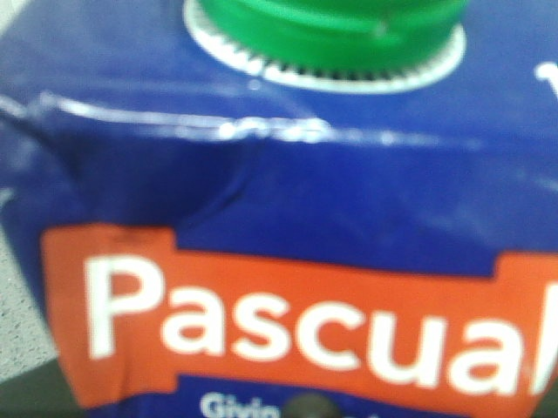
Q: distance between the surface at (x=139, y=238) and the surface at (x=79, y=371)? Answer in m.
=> 0.020
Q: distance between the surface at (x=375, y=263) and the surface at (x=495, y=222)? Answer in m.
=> 0.013
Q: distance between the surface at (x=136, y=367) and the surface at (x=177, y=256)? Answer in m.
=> 0.016
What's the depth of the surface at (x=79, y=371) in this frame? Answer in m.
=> 0.053
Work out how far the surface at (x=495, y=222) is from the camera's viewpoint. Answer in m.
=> 0.044
